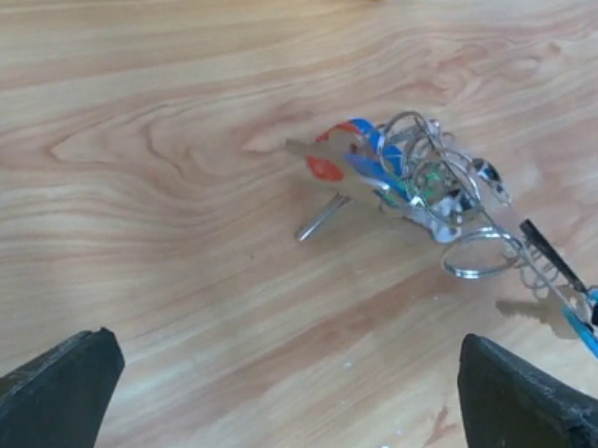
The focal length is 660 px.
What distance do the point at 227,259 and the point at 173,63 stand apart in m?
0.088

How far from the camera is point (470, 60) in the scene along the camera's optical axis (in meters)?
0.411

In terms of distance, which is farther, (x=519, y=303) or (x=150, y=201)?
(x=519, y=303)

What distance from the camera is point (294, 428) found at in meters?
0.266

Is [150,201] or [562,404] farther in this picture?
[150,201]

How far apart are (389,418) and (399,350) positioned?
0.107ft

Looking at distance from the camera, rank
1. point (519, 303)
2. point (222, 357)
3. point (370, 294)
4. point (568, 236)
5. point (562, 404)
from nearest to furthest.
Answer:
1. point (562, 404)
2. point (222, 357)
3. point (370, 294)
4. point (519, 303)
5. point (568, 236)

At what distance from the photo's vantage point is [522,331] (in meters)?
0.365

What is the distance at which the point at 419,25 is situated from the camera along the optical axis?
1.289ft

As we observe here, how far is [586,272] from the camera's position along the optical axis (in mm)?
417

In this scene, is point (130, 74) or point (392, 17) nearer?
point (130, 74)

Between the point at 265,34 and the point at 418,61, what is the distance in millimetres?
102

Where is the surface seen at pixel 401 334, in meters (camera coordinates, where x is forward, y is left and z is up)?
(0.314, -0.049, -0.053)

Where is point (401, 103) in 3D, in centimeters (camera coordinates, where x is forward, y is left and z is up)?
(36.3, -5.5, 6.4)

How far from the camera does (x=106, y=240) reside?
24.5 centimetres

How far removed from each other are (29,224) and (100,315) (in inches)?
1.60

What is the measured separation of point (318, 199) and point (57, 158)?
0.119m

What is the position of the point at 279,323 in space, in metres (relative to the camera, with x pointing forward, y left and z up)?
(0.277, 0.009, -0.042)

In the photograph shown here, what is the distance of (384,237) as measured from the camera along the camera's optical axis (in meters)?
0.326

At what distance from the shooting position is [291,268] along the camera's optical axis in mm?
290

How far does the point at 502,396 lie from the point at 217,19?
0.239m

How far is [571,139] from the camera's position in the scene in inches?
17.79

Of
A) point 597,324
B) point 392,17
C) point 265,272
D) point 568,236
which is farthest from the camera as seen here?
point 568,236
